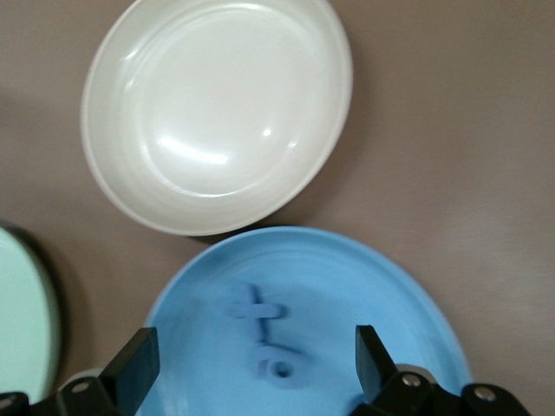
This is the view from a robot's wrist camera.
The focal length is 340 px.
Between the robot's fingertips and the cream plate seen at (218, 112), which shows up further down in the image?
The robot's fingertips.

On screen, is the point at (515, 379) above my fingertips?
No.

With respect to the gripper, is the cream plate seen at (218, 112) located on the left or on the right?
Left.

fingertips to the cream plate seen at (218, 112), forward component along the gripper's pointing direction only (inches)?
Around 4.2in.

